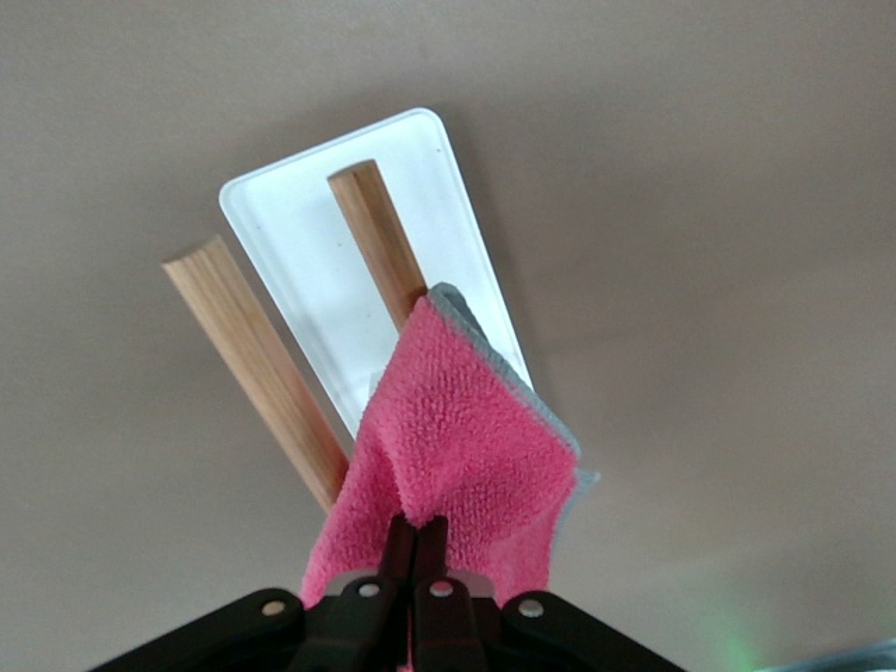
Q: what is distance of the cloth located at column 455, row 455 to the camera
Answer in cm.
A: 15.7 centimetres
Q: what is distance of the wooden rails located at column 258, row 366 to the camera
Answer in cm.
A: 13.6 centimetres
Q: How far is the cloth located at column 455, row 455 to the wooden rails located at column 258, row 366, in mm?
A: 60 millimetres
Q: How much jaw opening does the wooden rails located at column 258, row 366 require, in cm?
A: 1.5 centimetres
